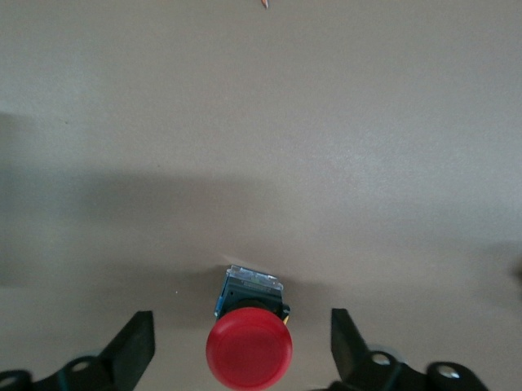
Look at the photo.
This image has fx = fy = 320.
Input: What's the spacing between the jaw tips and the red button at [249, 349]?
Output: Roughly 30 mm.
